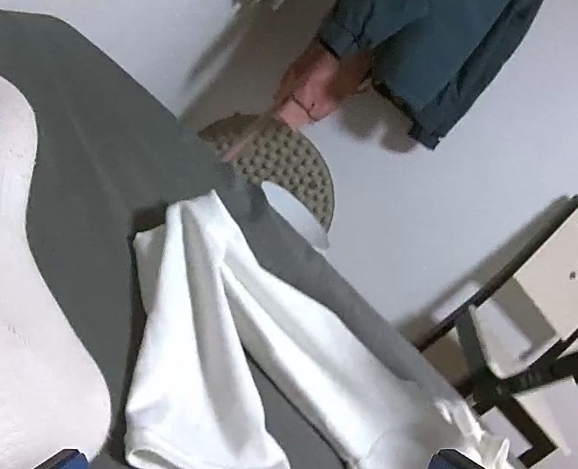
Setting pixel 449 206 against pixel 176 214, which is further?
pixel 449 206

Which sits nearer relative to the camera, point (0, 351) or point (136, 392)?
point (0, 351)

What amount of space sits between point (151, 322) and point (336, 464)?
0.15 meters

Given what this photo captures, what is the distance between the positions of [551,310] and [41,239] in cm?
166.2

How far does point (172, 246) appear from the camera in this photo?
0.35m

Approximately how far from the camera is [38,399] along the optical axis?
155 mm

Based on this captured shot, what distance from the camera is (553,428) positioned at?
1.39 metres

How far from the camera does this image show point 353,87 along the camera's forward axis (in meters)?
1.33

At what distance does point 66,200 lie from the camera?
31.8 cm

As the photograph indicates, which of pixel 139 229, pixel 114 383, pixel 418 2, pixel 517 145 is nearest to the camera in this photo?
pixel 114 383

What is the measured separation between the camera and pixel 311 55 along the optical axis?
134.4 cm

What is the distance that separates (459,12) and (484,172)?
60.8cm

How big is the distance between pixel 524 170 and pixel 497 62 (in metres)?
0.39

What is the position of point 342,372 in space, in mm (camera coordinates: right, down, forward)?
(39, 100, 398)

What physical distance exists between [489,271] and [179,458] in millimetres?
1622

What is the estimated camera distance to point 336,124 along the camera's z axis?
1631 millimetres

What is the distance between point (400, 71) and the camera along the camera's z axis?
45.96 inches

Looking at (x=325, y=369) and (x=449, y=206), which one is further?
(x=449, y=206)

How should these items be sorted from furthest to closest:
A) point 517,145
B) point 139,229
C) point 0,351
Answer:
point 517,145 → point 139,229 → point 0,351

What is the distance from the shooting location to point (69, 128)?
385mm

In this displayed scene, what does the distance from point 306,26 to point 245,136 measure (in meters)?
0.35

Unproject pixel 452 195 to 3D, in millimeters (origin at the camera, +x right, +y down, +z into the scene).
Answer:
(496, -130, 1648)

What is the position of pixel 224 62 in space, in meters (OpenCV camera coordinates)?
(-0.172, -0.484, 1.497)
